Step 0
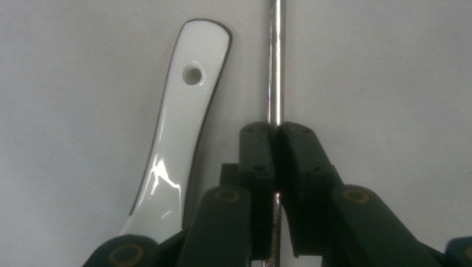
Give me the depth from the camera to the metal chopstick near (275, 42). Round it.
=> 10 centimeters
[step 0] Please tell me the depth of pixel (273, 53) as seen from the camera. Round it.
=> 10 centimeters
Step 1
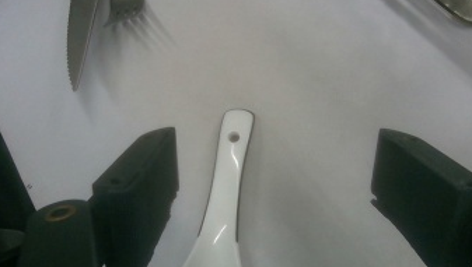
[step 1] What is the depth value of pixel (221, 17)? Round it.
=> 19 centimeters
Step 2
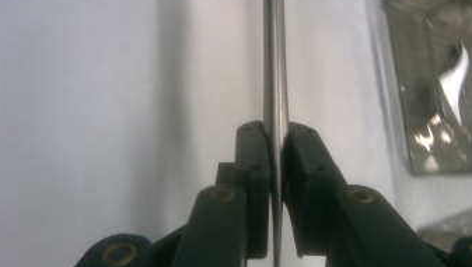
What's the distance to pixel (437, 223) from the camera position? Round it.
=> 24 centimeters
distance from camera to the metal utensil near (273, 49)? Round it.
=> 9 centimeters
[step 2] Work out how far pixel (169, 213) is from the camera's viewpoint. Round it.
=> 13 centimeters
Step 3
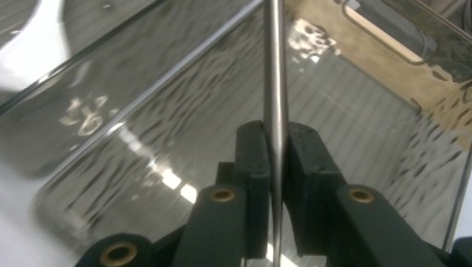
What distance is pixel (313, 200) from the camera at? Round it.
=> 7 centimeters
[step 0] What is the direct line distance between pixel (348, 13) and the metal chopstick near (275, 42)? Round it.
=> 3 centimeters
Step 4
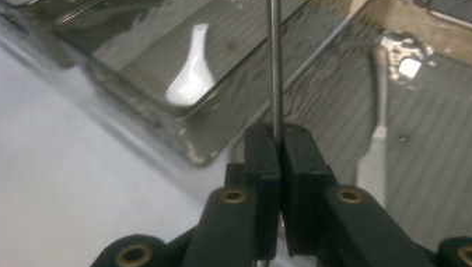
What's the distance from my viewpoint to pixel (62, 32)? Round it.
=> 24 centimeters
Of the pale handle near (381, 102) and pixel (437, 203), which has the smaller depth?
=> Pixel (437, 203)
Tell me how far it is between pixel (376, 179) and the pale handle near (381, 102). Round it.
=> 8 centimeters
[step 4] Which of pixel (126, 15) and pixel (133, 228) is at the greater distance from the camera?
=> Pixel (126, 15)
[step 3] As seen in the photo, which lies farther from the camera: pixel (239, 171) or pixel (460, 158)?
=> Pixel (460, 158)
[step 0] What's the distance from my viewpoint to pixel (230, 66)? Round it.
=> 11 centimeters
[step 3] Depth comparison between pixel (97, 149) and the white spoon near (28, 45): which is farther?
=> The white spoon near (28, 45)
